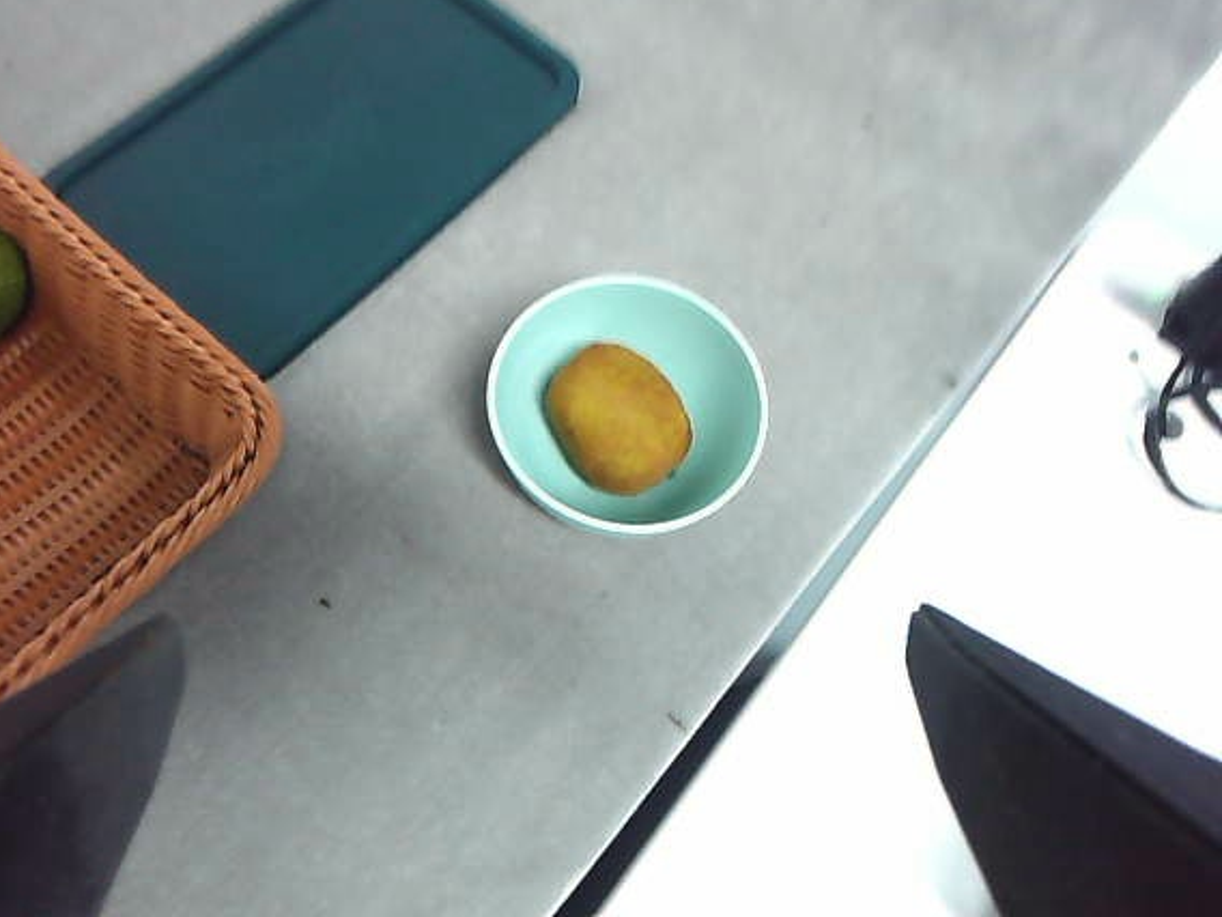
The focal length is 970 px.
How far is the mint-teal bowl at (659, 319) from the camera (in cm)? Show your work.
Actual span ≈ 12.3 cm
Edge pixels: (487, 404), (766, 404)
Apparent span = 766 - 487 = 279 px
Distance = focal length * actual span / apparent span = 970 * 12.3 / 279 = 42.8 cm
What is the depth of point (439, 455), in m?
0.459
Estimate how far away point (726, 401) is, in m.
0.446
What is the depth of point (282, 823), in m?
0.387
